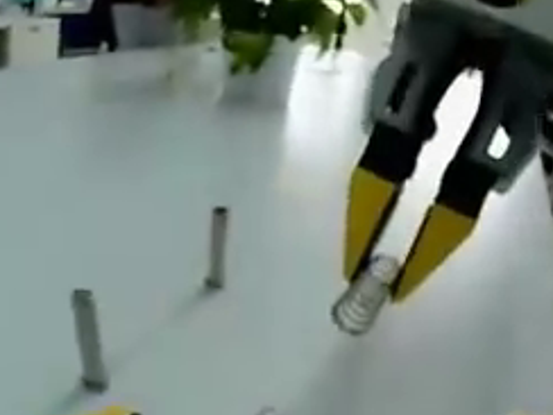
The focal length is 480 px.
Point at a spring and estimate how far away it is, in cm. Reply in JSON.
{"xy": [354, 314], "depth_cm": 19.5}
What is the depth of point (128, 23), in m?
1.317
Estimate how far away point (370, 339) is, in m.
0.295
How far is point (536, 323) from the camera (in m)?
0.331
